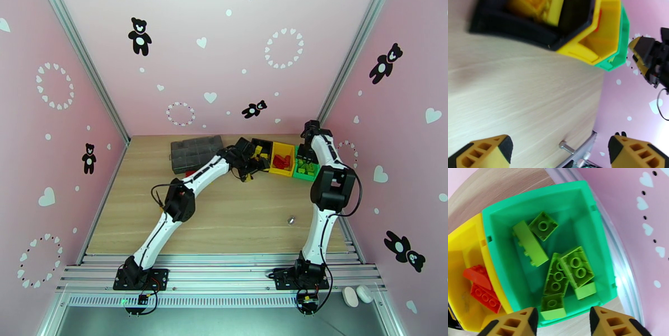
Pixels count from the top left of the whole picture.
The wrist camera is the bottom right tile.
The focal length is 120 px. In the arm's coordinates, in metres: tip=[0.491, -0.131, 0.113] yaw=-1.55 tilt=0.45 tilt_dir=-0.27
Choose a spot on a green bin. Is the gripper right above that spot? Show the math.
Green bin: pixel (497, 223)
Where the gripper would land: (556, 286)
Offset right in the picture ≈ -0.069 m
Offset up in the picture ≈ 0.084 m
Picture right, in the arm's axes = (cos(yaw), sin(yaw)) = (cos(-1.55), sin(-1.55)) = (0.021, -1.000)
Picture up, in the arm's axes = (-sin(yaw), cos(yaw)) = (1.000, 0.021)
Move = offset right × picture right + offset up × picture up = -0.069 × (0.021, -1.000) + 0.084 × (1.000, 0.021) = (0.083, 0.071) m
Goal = tip + move = (0.491, -0.131) + (0.083, 0.071) = (0.574, -0.060) m
Distance to move = √(0.083² + 0.071²) = 0.109 m
Lined up (within 0.02 m)? 0.109 ≥ 0.02, so no
